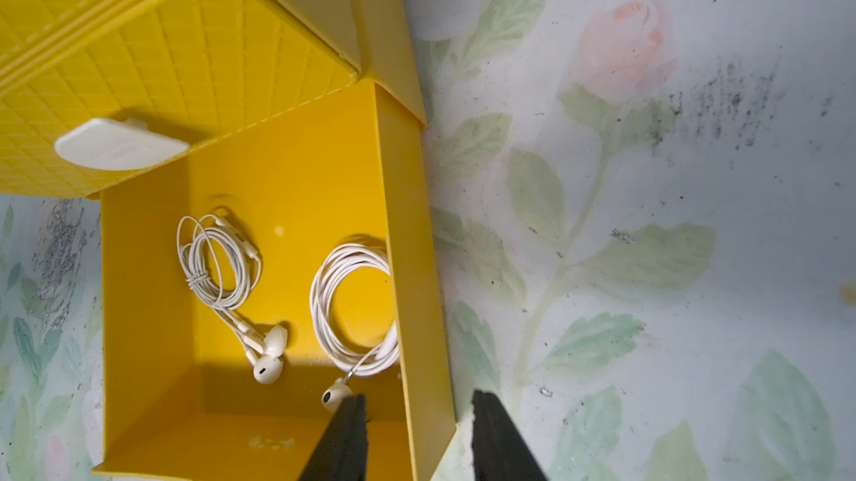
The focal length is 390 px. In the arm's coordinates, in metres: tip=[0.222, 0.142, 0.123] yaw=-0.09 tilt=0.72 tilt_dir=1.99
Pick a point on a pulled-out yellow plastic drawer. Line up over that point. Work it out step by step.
Pulled-out yellow plastic drawer: at (316, 179)
Where the gripper would land: (500, 329)
Error right in the picture ≈ -0.110 m
Error up in the picture ≈ 0.078 m
Picture right, in the arm's axes = (cos(yaw), sin(yaw)) = (cos(-0.09), sin(-0.09)) = (0.996, -0.090)
Picture up, in the arm's axes = (-sin(yaw), cos(yaw)) = (0.090, 0.996)
Move = error right × picture right + error up × picture up = -0.110 × (0.996, -0.090) + 0.078 × (0.090, 0.996) = (-0.103, 0.088) m
New position = tip + move = (0.222, 0.142) + (-0.103, 0.088) = (0.119, 0.230) m
Length of the move = √((-0.103)² + 0.088²) = 0.135 m
Already lined up (within 0.02 m)? 0.135 ≥ 0.02, so no
